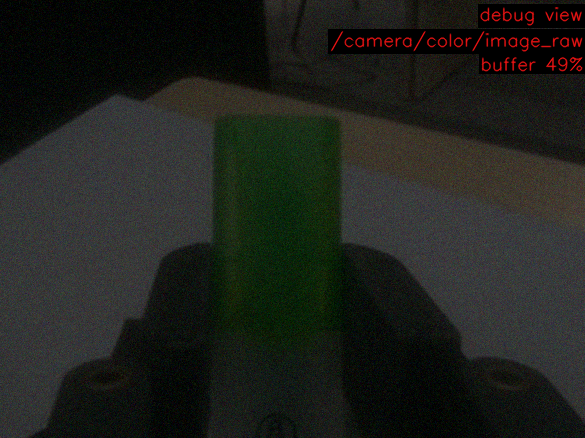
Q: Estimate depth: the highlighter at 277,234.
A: ~0.3 ft
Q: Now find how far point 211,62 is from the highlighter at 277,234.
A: ~3.8 ft
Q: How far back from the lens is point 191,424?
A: ~0.2 ft
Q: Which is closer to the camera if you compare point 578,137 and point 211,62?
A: Point 211,62
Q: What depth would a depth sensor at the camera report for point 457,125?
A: ~6.0 ft
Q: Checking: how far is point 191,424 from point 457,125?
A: ~6.1 ft
